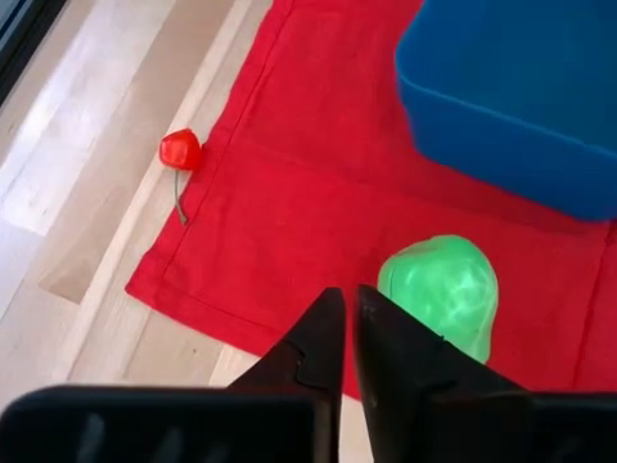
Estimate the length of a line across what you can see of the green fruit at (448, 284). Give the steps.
Actual span ~ 4.5 cm
Endpoints: (401, 250), (495, 317)
Span in pixels = sqrt((495 - 401)**2 + (317 - 250)**2) = 115 px
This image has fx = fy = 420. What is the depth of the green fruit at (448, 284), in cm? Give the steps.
Depth = focal length * actual span / span in pixels = 420 * 4.5 / 115 = 16.4 cm
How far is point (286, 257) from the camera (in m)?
0.222
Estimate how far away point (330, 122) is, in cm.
24.5
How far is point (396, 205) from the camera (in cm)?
22.1
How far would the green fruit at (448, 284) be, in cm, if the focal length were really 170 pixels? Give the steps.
Depth = focal length * actual span / span in pixels = 170 * 4.5 / 115 = 6.7 cm
